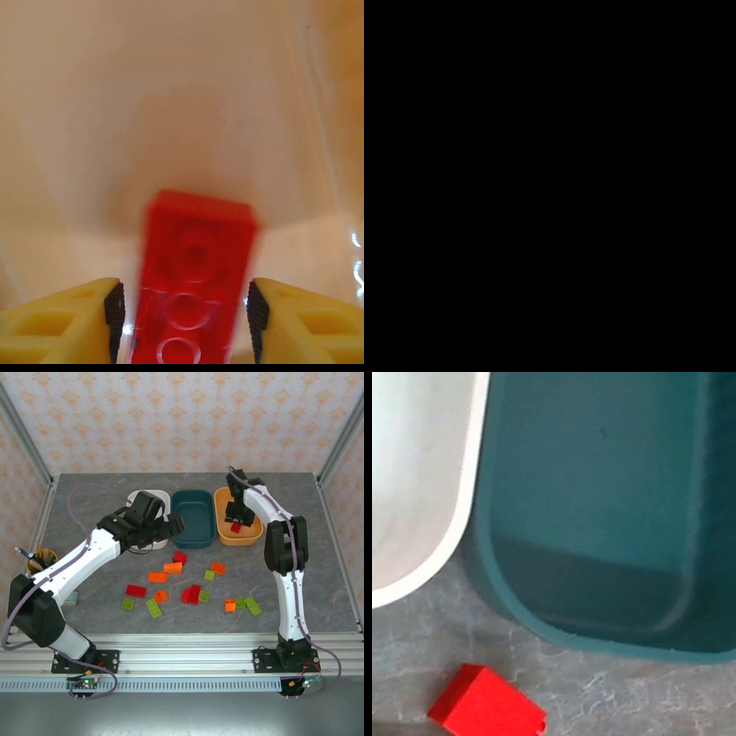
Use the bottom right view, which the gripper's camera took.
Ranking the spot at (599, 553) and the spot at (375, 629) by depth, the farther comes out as the spot at (599, 553).
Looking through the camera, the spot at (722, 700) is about 33.7 cm away.
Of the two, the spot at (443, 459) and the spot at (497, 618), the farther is the spot at (497, 618).
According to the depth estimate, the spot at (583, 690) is 29.9 cm from the camera.
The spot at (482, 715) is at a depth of 24.3 cm.
